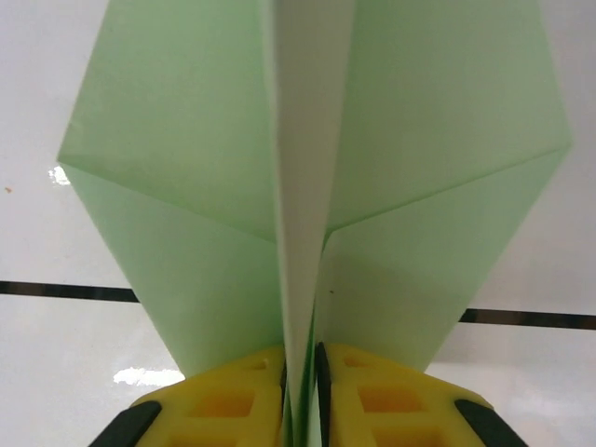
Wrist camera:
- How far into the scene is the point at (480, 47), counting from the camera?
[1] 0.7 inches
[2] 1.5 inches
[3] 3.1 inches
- [3] 3.1 inches
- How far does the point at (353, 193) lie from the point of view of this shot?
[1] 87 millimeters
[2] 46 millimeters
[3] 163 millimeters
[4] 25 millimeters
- [1] 87 millimeters
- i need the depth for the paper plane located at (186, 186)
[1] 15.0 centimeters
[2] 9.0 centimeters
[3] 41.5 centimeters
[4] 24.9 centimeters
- [2] 9.0 centimeters
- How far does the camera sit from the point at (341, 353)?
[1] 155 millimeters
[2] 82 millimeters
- [2] 82 millimeters
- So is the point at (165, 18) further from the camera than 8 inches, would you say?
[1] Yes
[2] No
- [2] No
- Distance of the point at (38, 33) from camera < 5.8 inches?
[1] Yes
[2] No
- [1] Yes
